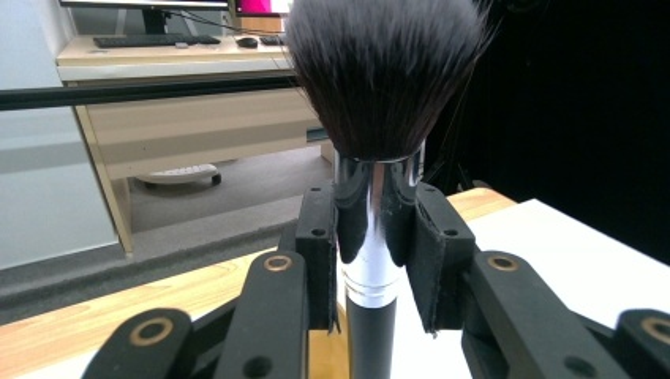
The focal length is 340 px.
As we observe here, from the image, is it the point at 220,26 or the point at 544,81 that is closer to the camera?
the point at 544,81

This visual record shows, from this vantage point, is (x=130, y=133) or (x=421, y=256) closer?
(x=421, y=256)

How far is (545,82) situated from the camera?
1.32 meters

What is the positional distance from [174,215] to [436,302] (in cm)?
172.9

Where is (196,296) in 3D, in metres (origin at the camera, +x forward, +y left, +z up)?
(0.402, 0.162, -0.127)

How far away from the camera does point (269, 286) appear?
6.2 cm

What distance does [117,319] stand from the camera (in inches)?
14.60

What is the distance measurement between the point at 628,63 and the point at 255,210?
1.52 metres

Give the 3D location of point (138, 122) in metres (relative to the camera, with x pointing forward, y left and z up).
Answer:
(1.201, 0.691, 0.235)

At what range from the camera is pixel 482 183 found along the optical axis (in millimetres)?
1676

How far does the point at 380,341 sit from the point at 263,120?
4.498 feet

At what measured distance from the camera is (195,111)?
1.27 meters

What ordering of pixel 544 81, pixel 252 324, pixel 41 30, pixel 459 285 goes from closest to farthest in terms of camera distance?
pixel 252 324
pixel 459 285
pixel 41 30
pixel 544 81

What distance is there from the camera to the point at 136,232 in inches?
58.74

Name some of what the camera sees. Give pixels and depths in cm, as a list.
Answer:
- ferrule [372,229]: 9.0 cm

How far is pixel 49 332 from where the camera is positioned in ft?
1.16

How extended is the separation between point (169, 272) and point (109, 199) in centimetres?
34.7

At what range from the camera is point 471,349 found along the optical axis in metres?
0.07
